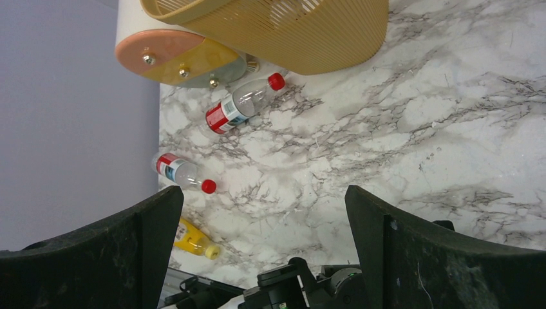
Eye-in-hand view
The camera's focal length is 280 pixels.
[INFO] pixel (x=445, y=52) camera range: 15.8 inches
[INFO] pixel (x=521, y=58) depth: 13.8 inches
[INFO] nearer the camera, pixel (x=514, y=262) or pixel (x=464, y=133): pixel (x=514, y=262)
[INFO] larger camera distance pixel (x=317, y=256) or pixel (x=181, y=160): pixel (x=181, y=160)
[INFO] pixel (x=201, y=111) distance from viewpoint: 28.6 inches
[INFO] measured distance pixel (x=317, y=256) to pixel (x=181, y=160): 15.8 inches
